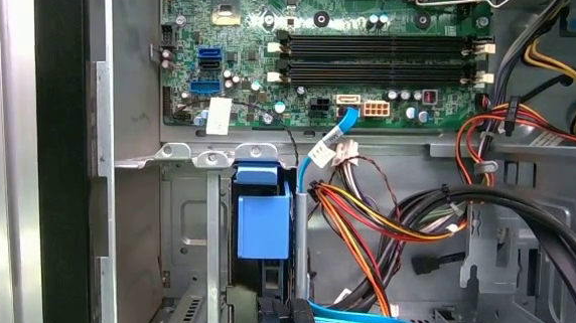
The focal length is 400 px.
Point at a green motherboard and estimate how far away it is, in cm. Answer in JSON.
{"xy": [291, 19], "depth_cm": 29.4}
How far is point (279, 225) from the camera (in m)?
0.164
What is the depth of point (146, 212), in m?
0.281
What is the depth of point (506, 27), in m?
0.301
